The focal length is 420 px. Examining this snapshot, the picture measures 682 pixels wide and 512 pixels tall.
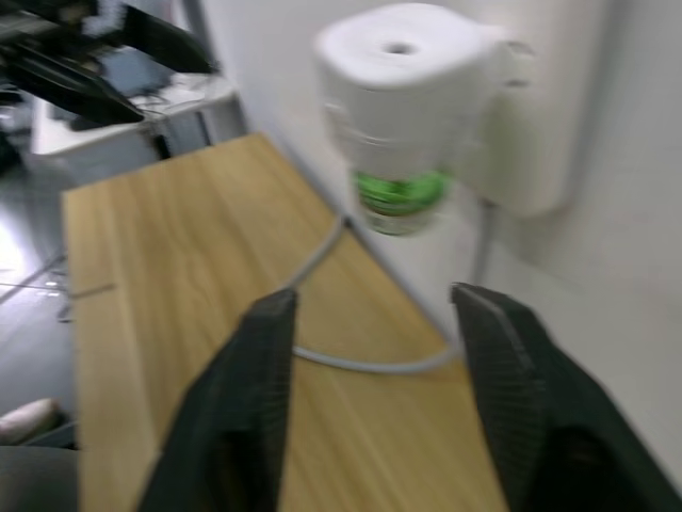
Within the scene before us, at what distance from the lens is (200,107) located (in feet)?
3.045

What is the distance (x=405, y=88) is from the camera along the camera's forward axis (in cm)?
13.0

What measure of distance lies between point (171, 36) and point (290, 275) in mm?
213

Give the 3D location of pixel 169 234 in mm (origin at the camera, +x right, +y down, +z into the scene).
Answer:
(-187, -24, 455)

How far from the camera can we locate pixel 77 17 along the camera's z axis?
9.81 inches

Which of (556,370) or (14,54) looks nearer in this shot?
(556,370)

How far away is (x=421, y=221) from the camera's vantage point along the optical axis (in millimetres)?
181

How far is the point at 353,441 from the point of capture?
0.276m

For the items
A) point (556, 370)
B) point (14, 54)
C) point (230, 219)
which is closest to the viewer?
point (556, 370)

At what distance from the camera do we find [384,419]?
285 millimetres

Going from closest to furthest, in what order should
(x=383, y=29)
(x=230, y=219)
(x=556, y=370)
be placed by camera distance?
1. (x=556, y=370)
2. (x=383, y=29)
3. (x=230, y=219)

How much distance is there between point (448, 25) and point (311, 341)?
0.250 metres

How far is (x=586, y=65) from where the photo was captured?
144 mm

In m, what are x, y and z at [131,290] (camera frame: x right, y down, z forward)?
(-0.202, 0.034, 0.399)

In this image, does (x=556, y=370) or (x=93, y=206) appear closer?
(x=556, y=370)

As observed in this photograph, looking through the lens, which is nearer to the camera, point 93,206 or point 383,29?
point 383,29

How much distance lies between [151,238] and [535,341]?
0.452m

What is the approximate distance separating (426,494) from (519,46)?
0.803 ft

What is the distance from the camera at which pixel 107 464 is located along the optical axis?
0.285 meters

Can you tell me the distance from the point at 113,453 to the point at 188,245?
0.210 metres

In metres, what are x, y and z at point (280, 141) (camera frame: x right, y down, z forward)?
(-0.090, -0.173, 0.627)

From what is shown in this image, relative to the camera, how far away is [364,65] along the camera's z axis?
5.26 inches

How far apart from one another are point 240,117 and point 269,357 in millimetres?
822
